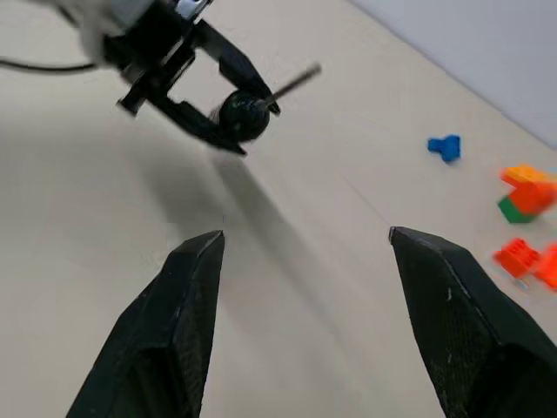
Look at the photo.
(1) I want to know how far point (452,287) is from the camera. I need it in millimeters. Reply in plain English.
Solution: The camera is separated from point (452,287) by 68 mm.
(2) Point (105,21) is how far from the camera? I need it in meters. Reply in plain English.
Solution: Point (105,21) appears at a camera distance of 0.188 m.
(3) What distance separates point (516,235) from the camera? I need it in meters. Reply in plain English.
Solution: From the lens, point (516,235) is about 0.399 m away.
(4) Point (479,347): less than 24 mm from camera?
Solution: No
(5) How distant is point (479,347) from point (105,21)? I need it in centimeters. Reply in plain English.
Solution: The distance of point (105,21) from point (479,347) is about 22.2 cm.
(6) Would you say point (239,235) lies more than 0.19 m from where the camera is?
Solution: Yes
